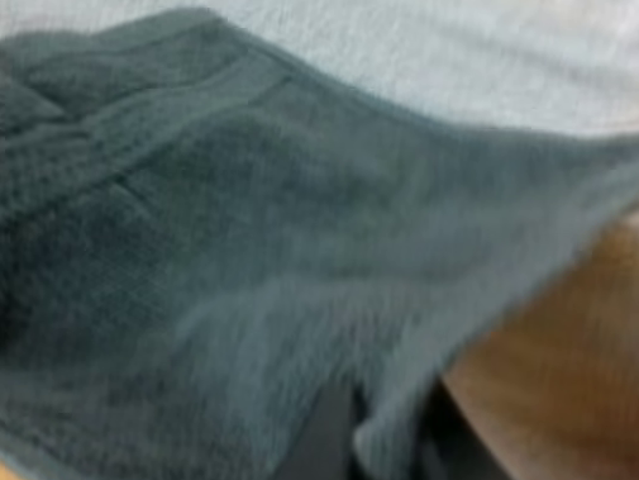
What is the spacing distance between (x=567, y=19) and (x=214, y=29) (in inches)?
7.11

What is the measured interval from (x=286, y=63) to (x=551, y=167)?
0.477 ft

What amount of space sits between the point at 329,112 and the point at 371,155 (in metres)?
0.032

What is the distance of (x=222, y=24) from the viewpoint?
415 mm

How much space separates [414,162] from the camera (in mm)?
385

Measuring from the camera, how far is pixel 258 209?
1.261ft

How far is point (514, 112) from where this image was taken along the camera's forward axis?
0.376 meters

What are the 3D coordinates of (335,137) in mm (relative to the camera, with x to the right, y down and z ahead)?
(8, -53, 397)

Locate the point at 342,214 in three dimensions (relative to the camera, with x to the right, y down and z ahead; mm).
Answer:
(11, -13, 386)

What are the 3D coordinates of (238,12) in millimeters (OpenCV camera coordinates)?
(-43, -122, 415)

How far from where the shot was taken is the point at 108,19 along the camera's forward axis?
43.2cm

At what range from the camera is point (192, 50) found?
411 millimetres

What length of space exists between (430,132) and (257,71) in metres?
0.098

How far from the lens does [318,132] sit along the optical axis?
39.8cm

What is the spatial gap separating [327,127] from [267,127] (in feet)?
0.101

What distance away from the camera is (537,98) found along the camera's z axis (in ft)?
1.226

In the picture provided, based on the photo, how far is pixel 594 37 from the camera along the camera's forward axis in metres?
0.368

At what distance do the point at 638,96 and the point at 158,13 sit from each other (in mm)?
252
